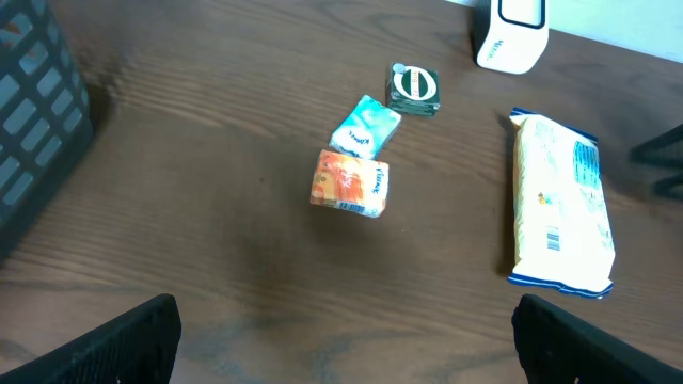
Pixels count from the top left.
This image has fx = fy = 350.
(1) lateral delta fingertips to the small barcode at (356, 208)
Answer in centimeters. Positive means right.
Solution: 1.3
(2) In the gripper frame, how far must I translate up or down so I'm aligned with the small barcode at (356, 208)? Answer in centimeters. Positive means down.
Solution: 9.4
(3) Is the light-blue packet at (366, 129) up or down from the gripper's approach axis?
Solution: down
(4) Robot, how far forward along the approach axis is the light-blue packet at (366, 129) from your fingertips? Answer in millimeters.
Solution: 299
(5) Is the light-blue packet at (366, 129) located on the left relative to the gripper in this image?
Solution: No.
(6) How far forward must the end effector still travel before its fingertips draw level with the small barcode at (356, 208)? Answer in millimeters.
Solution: 233
